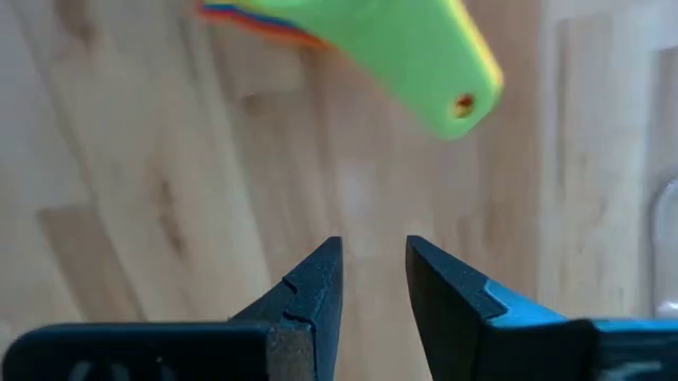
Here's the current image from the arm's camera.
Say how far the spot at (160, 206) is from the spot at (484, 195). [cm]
19.1
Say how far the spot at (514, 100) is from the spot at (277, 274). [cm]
17.0
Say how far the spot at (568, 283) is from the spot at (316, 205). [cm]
16.3
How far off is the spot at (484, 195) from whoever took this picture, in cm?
19.7
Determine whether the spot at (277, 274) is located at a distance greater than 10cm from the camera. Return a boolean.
true
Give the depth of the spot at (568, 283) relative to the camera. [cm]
21.1
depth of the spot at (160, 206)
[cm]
20.4
